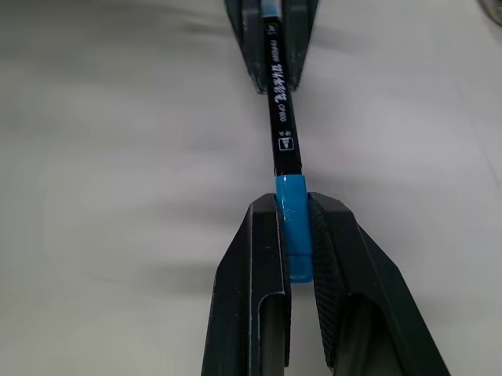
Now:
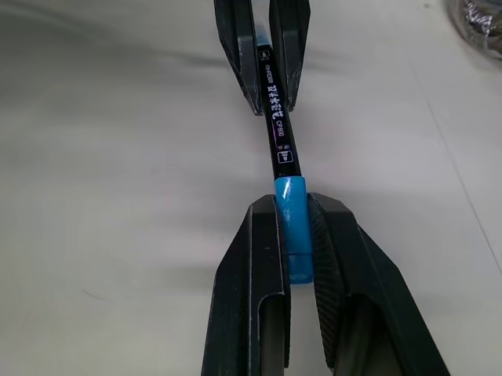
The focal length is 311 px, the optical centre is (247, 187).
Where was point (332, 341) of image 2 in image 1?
on the gripper
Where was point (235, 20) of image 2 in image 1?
out of view
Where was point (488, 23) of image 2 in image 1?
out of view
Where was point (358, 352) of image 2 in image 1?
on the gripper
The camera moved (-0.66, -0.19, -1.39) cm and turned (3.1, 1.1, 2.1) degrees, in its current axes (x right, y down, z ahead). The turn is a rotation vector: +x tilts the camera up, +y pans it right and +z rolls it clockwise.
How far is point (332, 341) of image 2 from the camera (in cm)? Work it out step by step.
In image 1: it moves with the camera, so can't triangulate
Estimated depth ≈ 6.7 cm
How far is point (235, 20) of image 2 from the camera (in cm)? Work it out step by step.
In image 1: out of view, so can't triangulate
Estimated depth ≈ 12.9 cm
